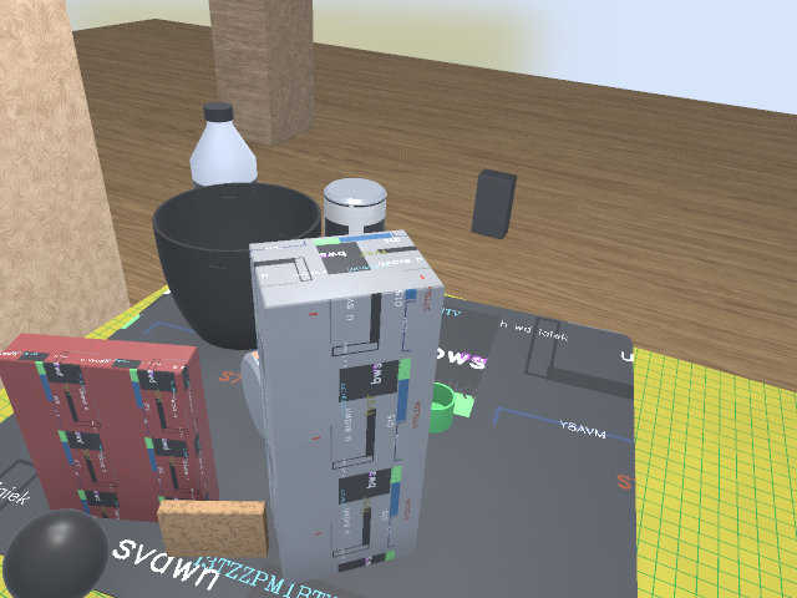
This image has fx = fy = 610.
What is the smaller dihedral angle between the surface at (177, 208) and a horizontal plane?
about 90 degrees
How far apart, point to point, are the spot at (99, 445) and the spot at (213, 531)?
about 9.1 cm
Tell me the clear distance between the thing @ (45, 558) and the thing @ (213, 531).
about 3.1 cm
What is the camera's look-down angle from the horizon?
about 32 degrees
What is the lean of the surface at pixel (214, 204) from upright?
about 1 degree
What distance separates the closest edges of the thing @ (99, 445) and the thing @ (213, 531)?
about 1.3 cm
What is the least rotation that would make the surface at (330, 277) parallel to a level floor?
about 0 degrees
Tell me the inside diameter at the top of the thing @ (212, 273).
about 14.9 cm
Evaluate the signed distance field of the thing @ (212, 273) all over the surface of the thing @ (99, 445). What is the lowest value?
about 15.2 cm
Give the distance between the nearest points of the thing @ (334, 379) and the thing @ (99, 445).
about 3.9 cm
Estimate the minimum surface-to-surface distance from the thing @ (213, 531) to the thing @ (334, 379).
about 0.5 cm
